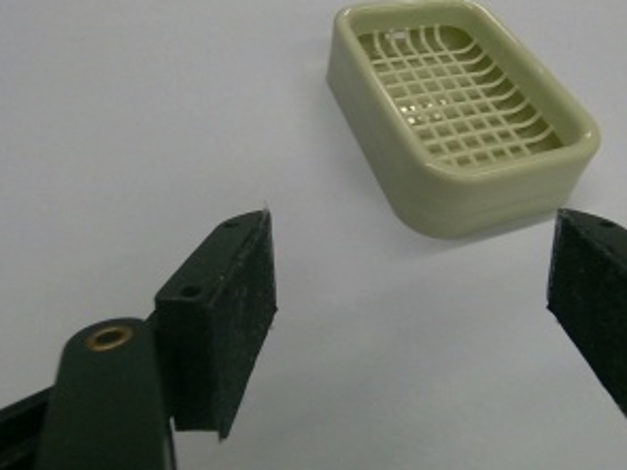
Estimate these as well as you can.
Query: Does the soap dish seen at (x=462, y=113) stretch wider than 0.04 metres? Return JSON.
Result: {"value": true}
